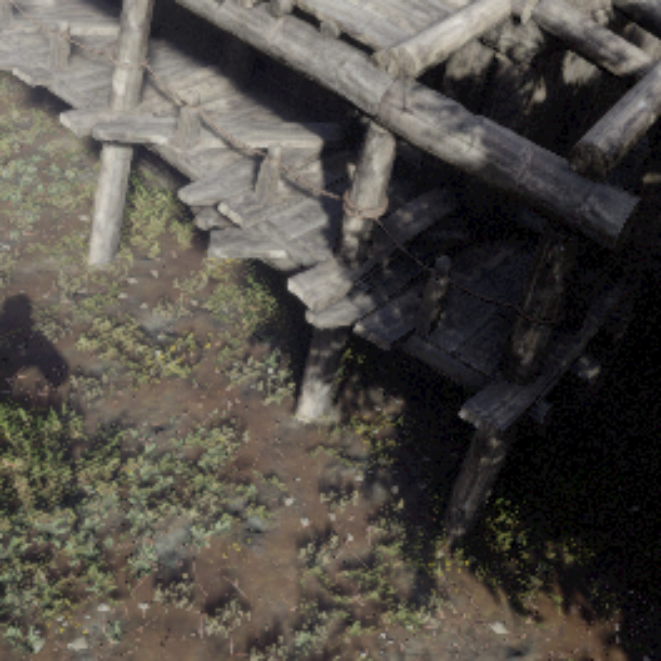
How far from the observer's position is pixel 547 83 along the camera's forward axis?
10442 mm

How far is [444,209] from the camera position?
10626mm

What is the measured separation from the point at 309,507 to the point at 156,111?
5.76m

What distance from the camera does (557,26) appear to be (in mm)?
9087

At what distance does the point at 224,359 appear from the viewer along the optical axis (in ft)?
39.1

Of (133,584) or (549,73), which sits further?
(549,73)

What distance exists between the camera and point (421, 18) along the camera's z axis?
8.85 meters

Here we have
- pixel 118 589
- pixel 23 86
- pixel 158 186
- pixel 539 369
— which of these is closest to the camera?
pixel 539 369

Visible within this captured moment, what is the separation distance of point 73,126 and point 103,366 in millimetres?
3284

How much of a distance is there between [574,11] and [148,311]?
7.47 m

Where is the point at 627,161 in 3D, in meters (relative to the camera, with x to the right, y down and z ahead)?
(4.94, -2.81, 12.69)

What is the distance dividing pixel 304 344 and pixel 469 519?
3.71m

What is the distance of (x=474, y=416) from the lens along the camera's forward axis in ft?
27.3

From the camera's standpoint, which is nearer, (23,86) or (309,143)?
(309,143)

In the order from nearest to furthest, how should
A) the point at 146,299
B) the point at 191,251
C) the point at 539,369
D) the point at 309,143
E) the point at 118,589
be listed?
the point at 539,369 → the point at 118,589 → the point at 309,143 → the point at 146,299 → the point at 191,251

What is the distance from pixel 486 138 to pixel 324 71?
216cm

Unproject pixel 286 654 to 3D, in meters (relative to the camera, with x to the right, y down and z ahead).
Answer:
(-0.39, 3.14, 9.13)

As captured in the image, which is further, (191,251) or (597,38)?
(191,251)

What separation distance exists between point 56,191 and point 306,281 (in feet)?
22.6

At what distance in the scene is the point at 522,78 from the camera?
31.5 feet

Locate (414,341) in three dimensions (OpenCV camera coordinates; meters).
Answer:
(0.97, 0.06, 9.27)

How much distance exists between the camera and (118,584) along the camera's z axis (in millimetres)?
9476

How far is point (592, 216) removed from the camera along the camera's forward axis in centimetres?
740
